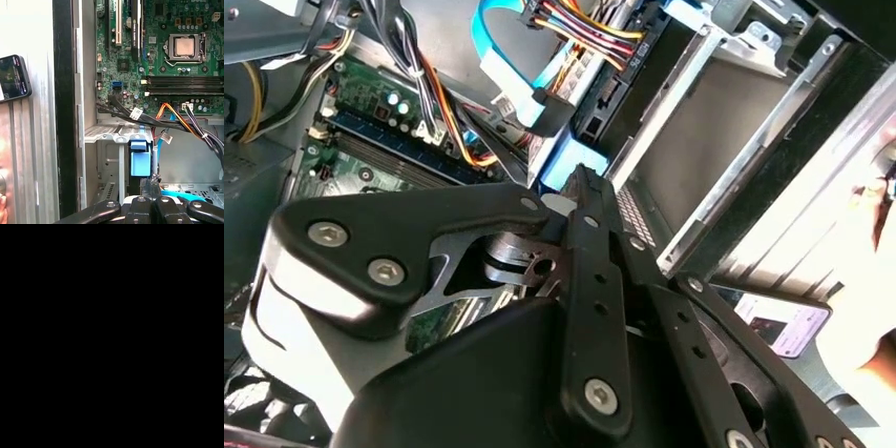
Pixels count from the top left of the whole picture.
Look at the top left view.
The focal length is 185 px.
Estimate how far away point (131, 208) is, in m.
0.10
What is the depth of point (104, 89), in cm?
33.4
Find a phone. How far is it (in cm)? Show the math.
Position in the image: (4, 79)
Edge pixels: (1, 57), (11, 99)
Span in pixels = sqrt((11 - 1)**2 + (99 - 57)**2) = 43 px
True span ~ 7.9 cm
Depth = focal length * true span / span in pixels = 185 * 7.9 / 43 = 34.0 cm
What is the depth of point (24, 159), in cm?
36.6
